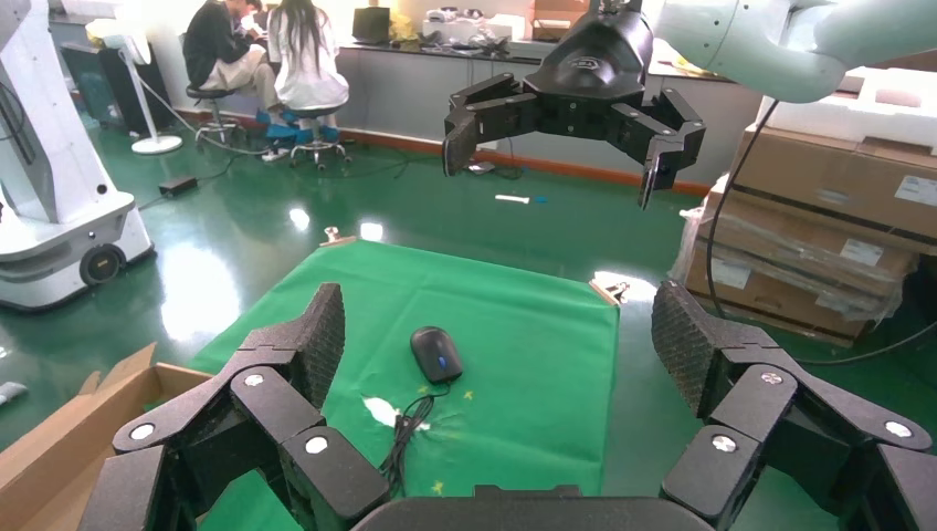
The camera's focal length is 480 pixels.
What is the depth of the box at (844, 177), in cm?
153.5
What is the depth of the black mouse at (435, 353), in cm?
68.0
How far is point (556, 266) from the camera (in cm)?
244.7
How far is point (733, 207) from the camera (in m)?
1.725
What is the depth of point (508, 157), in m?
3.470
